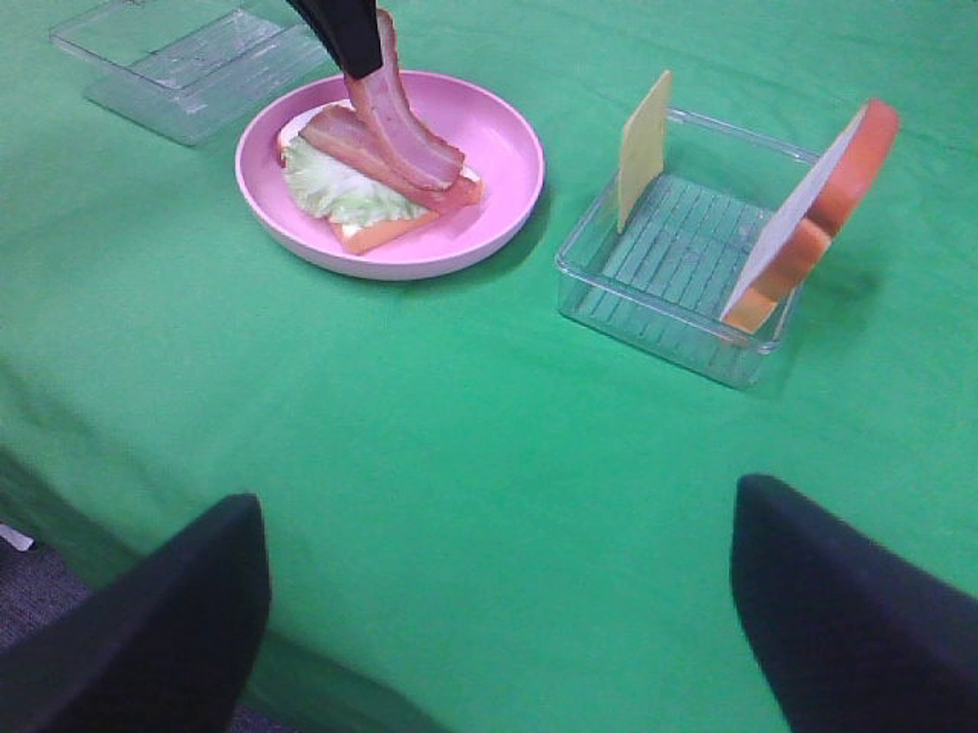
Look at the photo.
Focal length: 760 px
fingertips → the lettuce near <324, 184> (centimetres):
41.3
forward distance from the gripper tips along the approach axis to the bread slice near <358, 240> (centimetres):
37.1
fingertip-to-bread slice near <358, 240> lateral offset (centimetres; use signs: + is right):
-7.4
